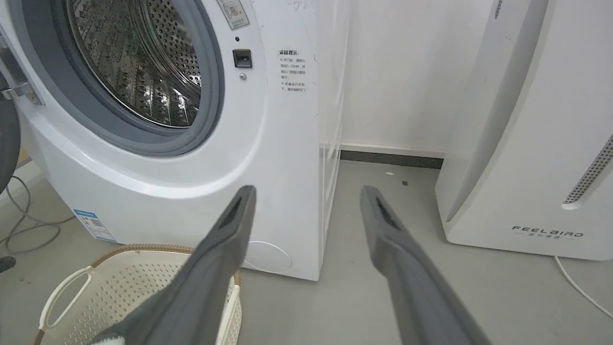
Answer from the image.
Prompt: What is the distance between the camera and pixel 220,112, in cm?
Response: ~39.5 centimeters

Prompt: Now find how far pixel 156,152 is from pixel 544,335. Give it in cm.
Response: ~83.1 centimeters

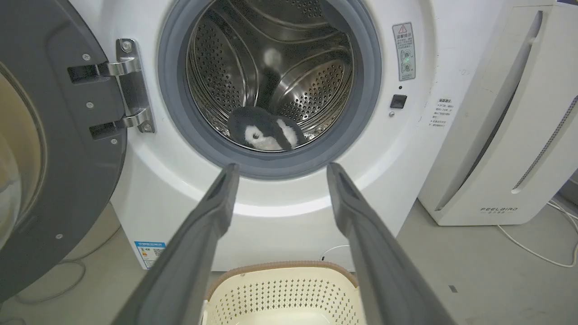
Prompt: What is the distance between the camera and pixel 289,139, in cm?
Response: ~49.4 centimeters

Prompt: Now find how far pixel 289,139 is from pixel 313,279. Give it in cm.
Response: ~30.8 centimeters

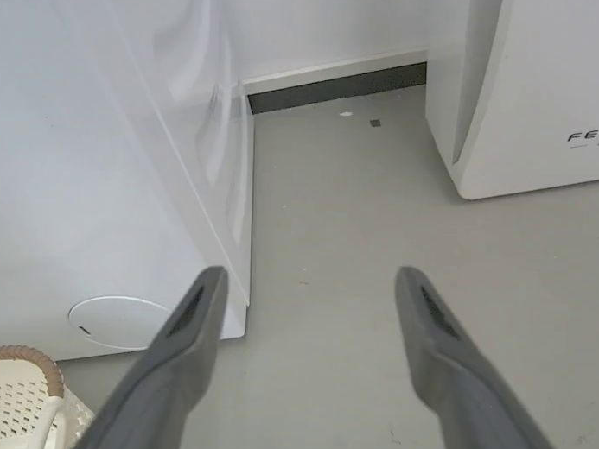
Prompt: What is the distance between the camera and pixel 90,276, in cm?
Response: ~38.9 centimeters

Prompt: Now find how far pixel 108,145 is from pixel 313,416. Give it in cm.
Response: ~33.2 centimeters

